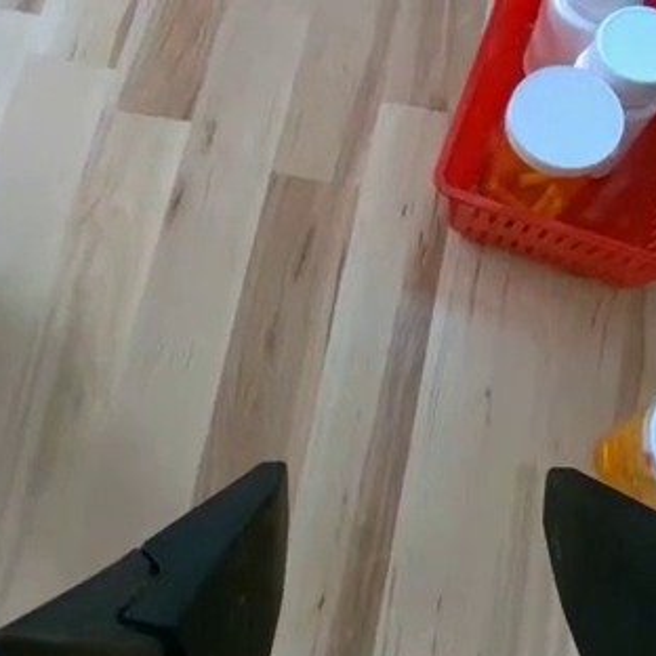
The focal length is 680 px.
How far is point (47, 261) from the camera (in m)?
0.313
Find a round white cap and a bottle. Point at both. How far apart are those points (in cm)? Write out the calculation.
Round white cap: pixel (638, 62), depth ≈ 26.1 cm
Bottle: pixel (558, 146), depth ≈ 25.6 cm
Gap in the image plane ≈ 4.7 cm
Depth gap = 26.1 − 25.6 = 0.5 cm
Total distance = √(gap in the image plane² + depth gap²) = √(4.7² + 0.5²) = 4.7 cm
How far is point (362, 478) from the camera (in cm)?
29.4
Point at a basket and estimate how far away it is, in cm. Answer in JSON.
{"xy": [633, 221], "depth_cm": 32.2}
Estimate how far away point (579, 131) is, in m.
0.258
